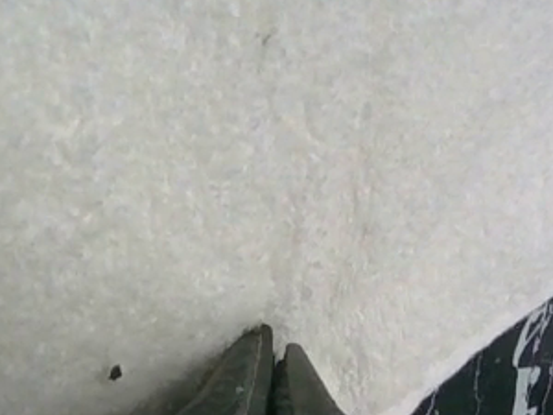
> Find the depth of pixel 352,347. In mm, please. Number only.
165
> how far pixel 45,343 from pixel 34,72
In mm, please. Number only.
38
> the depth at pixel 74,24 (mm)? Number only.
105
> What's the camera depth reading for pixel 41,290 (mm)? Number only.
110
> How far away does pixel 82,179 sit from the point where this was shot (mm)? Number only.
110
